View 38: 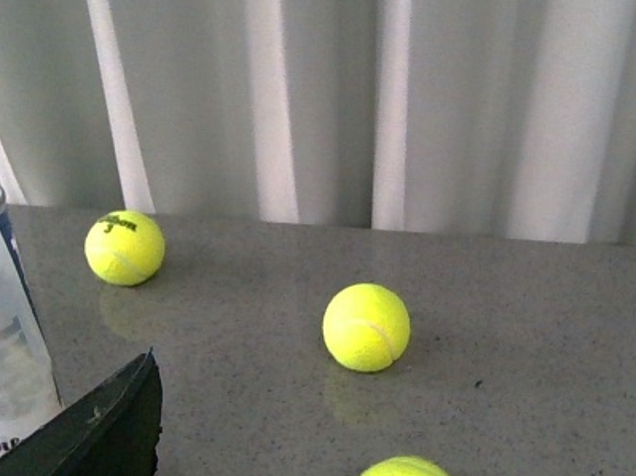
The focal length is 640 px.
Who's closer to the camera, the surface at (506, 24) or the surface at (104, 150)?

The surface at (506, 24).

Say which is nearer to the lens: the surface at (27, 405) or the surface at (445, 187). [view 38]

The surface at (27, 405).

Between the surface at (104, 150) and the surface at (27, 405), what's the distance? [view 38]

47.7 centimetres.

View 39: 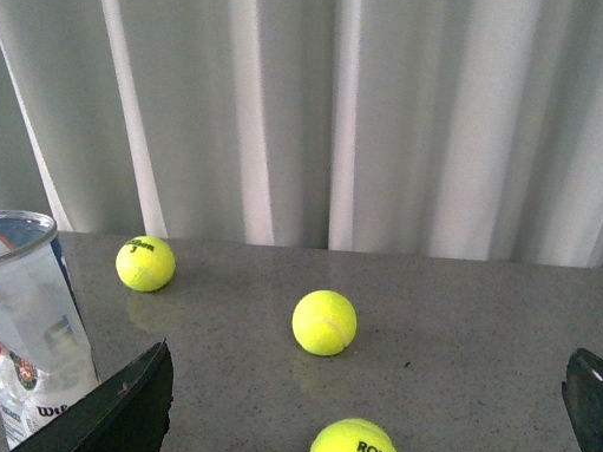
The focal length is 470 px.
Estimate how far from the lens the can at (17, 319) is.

26.6 centimetres.

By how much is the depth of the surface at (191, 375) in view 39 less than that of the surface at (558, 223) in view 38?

20.0 centimetres.

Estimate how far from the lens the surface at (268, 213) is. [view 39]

67.8 centimetres.

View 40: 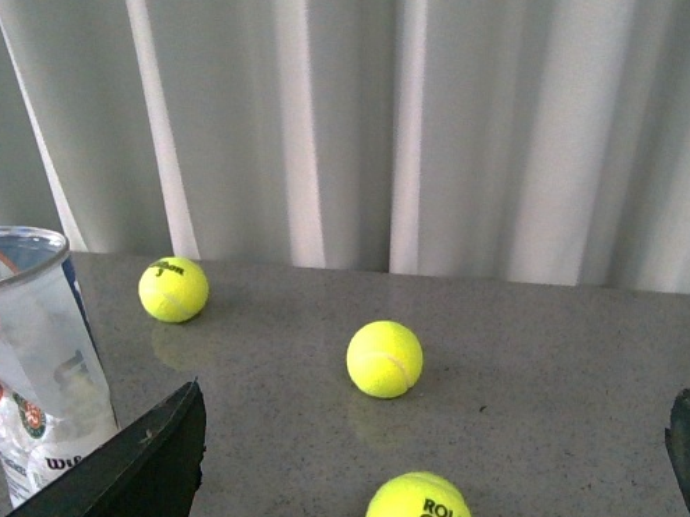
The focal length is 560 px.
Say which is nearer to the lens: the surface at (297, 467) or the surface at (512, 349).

The surface at (297, 467).

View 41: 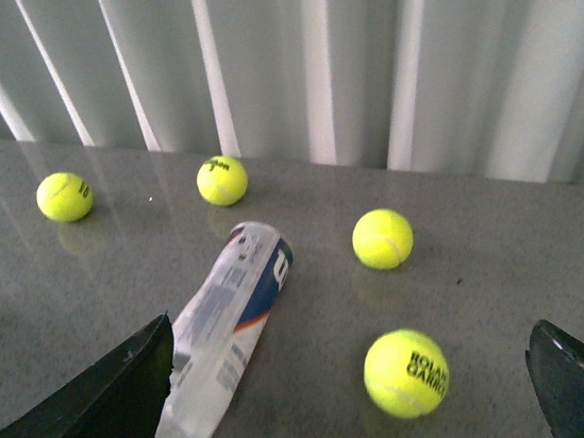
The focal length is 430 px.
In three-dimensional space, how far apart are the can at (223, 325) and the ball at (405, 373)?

15.2 centimetres.

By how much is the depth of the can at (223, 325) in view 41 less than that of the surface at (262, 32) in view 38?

25.3 centimetres.

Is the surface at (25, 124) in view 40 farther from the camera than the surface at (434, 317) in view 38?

Yes.

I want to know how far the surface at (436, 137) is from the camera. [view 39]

63.0 centimetres.

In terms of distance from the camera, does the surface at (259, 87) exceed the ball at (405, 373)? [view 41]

Yes.

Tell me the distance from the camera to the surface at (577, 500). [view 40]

38.9 centimetres.

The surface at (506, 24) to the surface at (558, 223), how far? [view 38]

21.7 centimetres.

